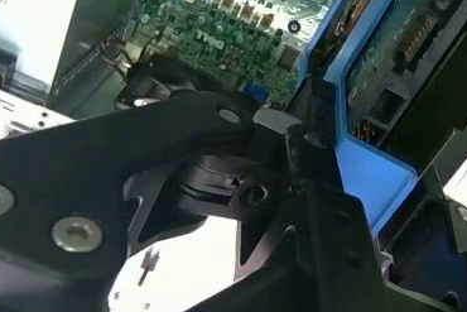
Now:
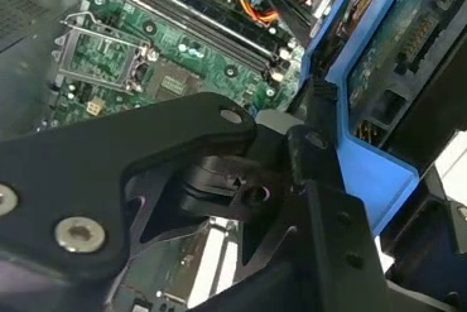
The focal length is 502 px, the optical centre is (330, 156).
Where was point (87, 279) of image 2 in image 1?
on the gripper
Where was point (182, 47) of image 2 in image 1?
out of view
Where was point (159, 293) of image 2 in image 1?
hidden
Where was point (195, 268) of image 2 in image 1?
hidden
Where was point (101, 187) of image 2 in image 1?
on the gripper
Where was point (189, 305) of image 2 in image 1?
hidden
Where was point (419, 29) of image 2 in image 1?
moved
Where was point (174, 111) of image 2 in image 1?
on the gripper
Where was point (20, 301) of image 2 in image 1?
on the gripper
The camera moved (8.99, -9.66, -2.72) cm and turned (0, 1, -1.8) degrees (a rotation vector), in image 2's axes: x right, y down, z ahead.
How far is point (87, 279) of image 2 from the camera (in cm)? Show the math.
Match in image 1: it moves with the camera, so can't triangulate
Depth ≈ 6.4 cm
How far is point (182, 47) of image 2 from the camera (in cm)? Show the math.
Match in image 1: out of view, so can't triangulate
Depth ≈ 42.0 cm
